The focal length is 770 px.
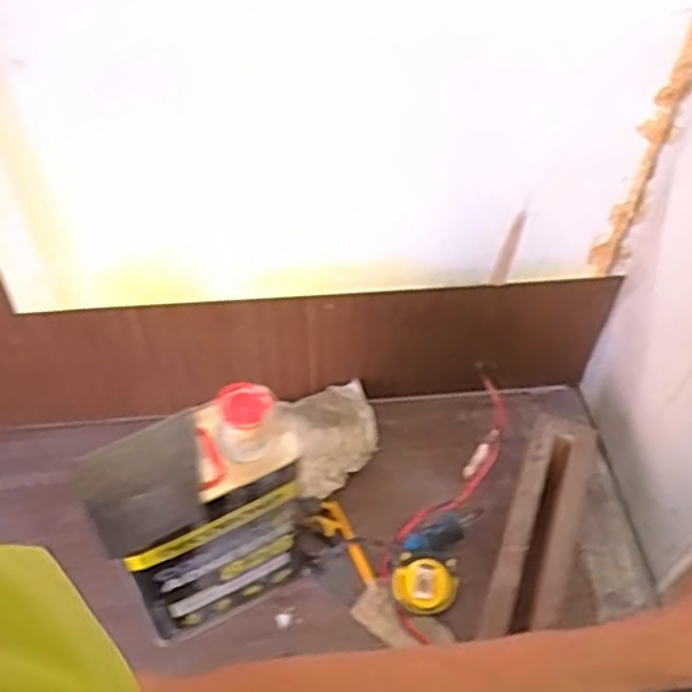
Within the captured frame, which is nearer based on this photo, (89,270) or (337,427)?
(89,270)

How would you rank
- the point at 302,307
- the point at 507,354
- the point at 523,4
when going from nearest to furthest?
the point at 523,4 → the point at 302,307 → the point at 507,354

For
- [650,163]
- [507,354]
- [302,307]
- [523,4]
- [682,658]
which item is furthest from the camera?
[507,354]

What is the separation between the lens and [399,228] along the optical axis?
0.772 meters

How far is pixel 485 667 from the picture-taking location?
1.248 feet

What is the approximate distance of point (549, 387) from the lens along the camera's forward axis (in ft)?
3.254

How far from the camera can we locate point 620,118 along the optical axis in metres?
0.695

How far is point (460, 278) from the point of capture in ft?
2.707

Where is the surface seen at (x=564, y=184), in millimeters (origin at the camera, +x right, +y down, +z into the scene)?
(214, -159, 744)

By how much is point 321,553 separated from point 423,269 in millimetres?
322

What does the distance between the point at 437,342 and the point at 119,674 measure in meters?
0.635

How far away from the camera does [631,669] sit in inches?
14.59

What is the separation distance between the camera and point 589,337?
0.933 meters

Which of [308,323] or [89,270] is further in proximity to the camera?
[308,323]

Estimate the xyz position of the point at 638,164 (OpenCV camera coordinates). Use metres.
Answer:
(0.284, -0.176, 0.736)

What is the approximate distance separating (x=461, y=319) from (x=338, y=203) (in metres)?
0.218

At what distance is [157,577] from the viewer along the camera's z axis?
0.661 meters

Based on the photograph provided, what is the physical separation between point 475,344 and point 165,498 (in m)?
0.434

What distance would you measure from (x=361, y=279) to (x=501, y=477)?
11.49 inches

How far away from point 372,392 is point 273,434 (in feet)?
1.034

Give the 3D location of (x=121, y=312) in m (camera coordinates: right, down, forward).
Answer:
(-0.237, -0.035, 0.810)

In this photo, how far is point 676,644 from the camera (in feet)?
1.224

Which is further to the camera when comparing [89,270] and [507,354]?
[507,354]
